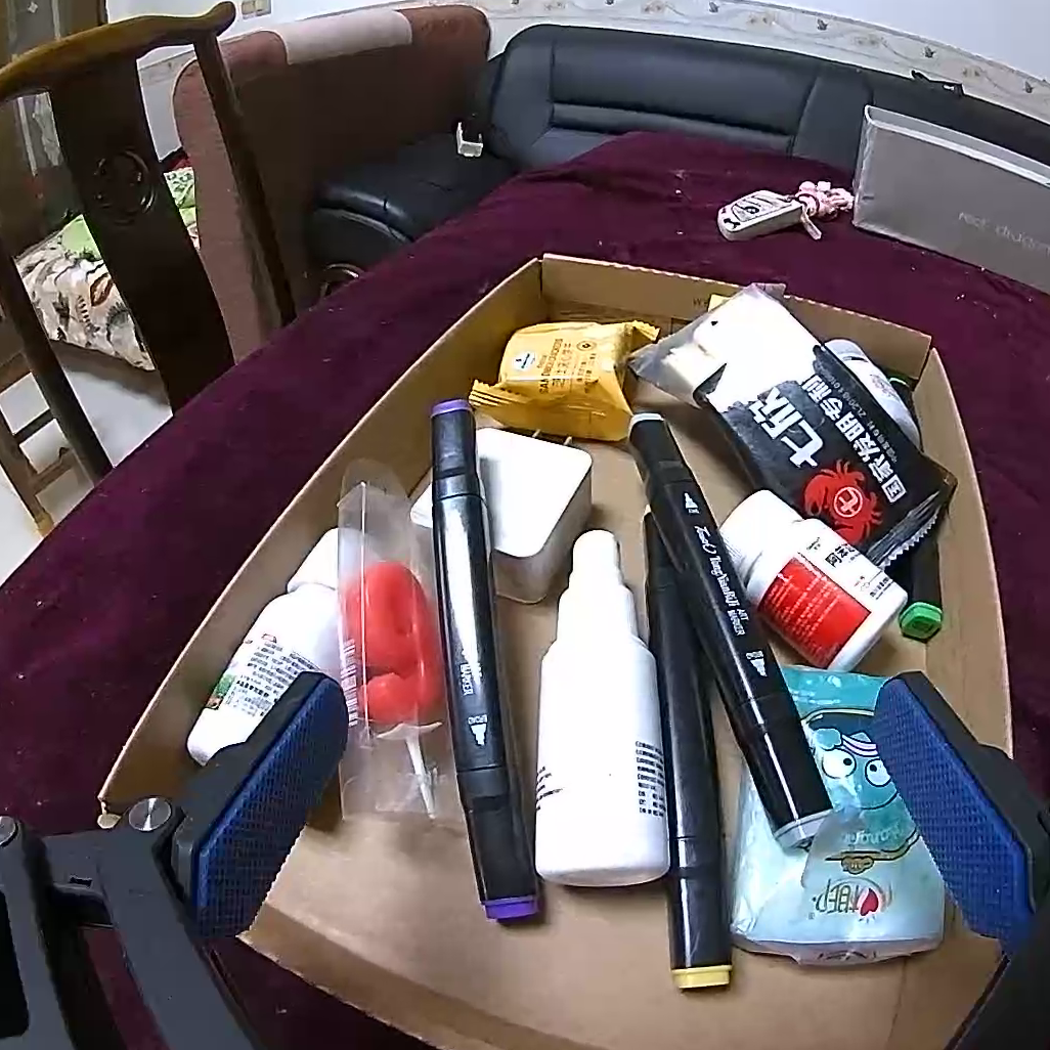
Would the white dropper bottle at (599,785) need a longer hook than the yellow packet at (564,374) to pull it in to the camera?
Answer: no
Does the white dropper bottle at (599,785) miss out on being the more distant of it and the yellow packet at (564,374) from the lens?
Answer: yes
